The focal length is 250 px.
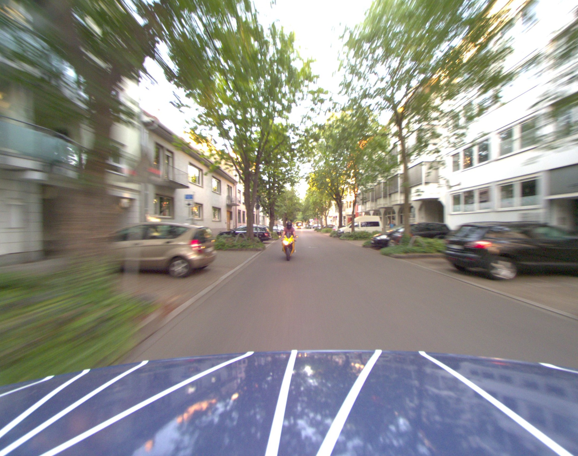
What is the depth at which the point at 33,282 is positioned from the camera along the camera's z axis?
20.8ft

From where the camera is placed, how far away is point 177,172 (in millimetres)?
18420

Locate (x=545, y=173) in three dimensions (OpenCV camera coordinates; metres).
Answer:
(11.48, -2.44, 10.85)

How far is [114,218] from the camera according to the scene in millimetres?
13708

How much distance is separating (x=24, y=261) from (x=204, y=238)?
580cm

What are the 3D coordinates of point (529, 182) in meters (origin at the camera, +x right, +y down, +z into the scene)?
(11.60, -2.19, 11.69)

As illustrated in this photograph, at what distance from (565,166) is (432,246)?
5945 millimetres

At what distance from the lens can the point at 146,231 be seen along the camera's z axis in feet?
24.0

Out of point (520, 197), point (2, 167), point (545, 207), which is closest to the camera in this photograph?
point (2, 167)

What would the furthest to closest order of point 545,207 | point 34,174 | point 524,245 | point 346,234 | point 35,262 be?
1. point 346,234
2. point 545,207
3. point 35,262
4. point 34,174
5. point 524,245

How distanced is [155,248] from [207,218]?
1807 cm

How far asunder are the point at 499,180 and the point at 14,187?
68.4 ft

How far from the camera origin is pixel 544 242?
21.3ft

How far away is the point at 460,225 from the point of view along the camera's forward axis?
1664 cm

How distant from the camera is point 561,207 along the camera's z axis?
10.7 m

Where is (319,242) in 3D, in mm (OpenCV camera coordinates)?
(2667, 1246, 21737)

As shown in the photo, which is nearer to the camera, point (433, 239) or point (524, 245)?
point (524, 245)

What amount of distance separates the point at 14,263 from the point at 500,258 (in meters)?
14.3

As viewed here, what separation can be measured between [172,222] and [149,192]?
1431 cm

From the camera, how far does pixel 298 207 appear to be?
68.8m

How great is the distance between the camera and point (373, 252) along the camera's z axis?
14.5 metres

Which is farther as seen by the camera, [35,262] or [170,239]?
[35,262]

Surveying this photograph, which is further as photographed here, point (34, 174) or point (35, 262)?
point (35, 262)
